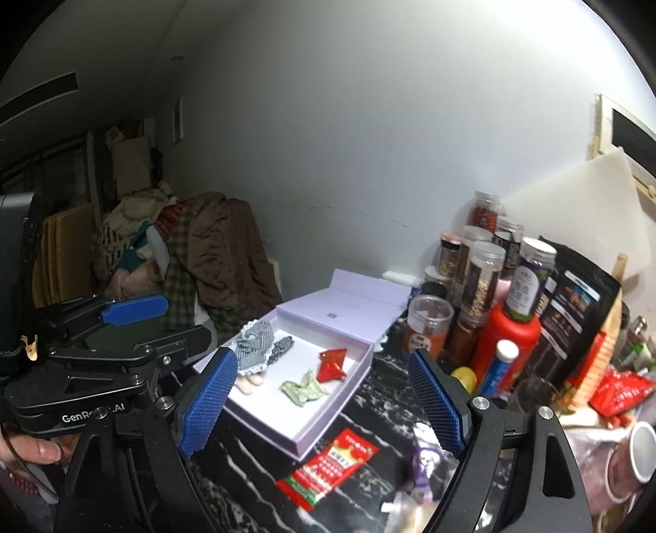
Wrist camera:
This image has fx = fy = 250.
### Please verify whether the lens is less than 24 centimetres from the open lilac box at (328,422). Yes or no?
no

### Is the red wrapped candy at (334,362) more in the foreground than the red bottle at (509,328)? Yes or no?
no

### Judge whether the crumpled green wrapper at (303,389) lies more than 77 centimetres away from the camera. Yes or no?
no

